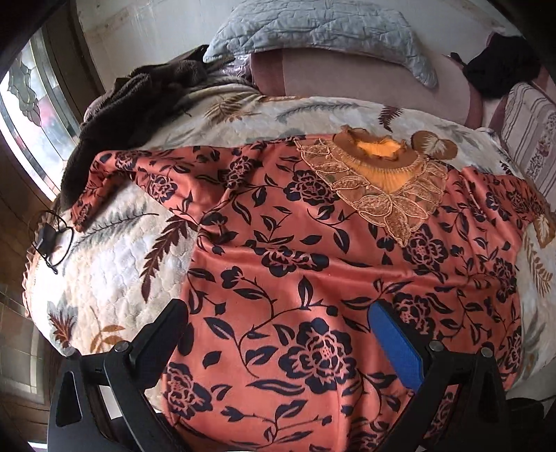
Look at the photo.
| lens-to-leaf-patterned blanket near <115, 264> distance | 8.5 inches. |
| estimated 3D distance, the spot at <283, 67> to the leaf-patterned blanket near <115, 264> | 22.9 inches. |
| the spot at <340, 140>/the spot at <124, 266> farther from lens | The spot at <340, 140>. |
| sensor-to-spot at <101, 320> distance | 6.9 inches. |
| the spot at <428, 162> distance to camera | 10.6 inches. |
